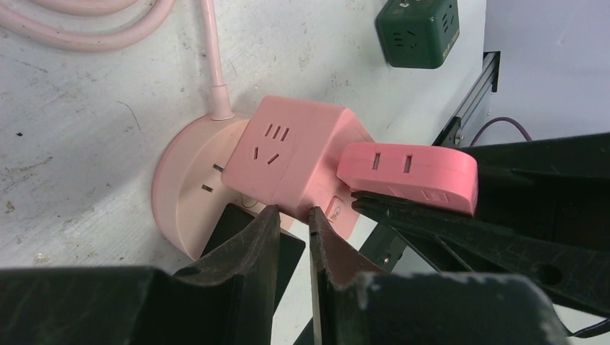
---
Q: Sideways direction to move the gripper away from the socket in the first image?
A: right
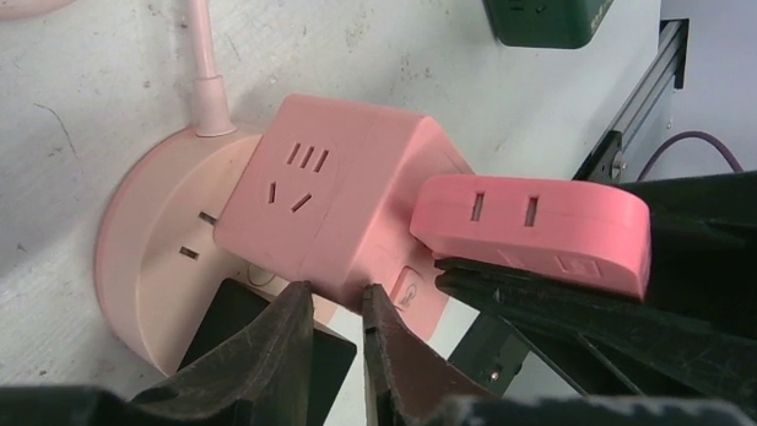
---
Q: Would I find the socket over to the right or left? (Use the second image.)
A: left
